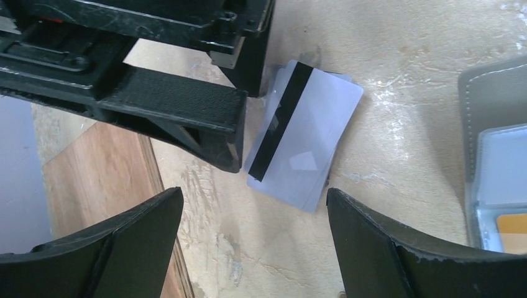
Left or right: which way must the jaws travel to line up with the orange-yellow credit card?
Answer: Right
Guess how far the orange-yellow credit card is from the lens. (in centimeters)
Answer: 12.8cm
